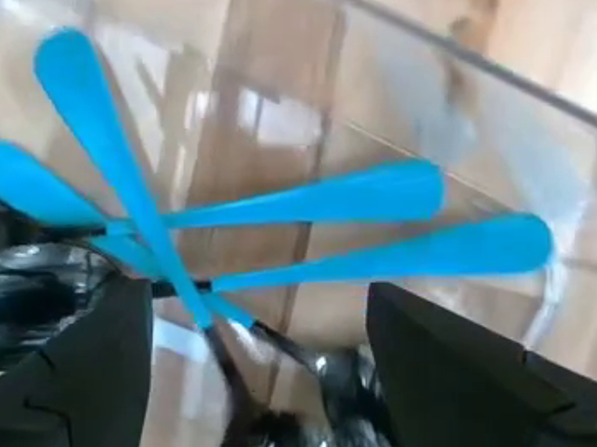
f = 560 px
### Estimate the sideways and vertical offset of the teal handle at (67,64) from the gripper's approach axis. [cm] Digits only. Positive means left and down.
[6.3, -3.5]

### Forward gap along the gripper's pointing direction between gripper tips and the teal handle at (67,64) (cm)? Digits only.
9.5

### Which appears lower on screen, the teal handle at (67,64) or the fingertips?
the fingertips

